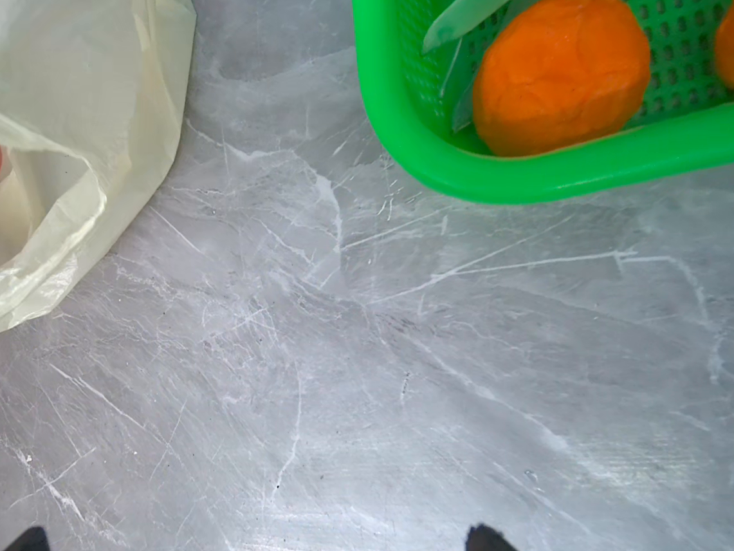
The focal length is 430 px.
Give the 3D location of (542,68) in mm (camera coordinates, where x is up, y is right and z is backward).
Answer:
(87, 75, -226)

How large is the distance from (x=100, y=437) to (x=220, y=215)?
0.704ft

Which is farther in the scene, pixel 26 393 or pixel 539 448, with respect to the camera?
pixel 26 393

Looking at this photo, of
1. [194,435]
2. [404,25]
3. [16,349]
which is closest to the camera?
[404,25]

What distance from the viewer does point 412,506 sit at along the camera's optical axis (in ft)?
0.91

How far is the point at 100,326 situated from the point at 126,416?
0.260ft

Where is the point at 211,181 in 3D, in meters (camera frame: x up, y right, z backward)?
(0.069, -0.124, -0.328)

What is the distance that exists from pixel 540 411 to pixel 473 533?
18.6 centimetres

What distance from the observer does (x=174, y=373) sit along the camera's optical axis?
322 mm

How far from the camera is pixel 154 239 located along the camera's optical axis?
33.6cm

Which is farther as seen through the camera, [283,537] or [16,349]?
[16,349]

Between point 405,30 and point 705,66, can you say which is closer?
point 405,30

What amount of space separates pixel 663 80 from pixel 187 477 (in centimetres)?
37.6

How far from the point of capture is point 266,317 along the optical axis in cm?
30.9

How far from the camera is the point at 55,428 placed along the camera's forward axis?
34.6cm

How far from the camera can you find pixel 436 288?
286 millimetres

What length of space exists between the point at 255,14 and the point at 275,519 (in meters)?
0.35

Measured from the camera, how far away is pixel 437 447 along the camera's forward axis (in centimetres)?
27.7

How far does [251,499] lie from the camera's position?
300mm

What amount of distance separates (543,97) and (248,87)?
0.21m

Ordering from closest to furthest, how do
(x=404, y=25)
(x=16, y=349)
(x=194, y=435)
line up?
(x=404, y=25) → (x=194, y=435) → (x=16, y=349)

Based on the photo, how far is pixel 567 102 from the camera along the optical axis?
224 millimetres

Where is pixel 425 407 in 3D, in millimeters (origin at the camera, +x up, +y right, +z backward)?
(-77, 33, -281)
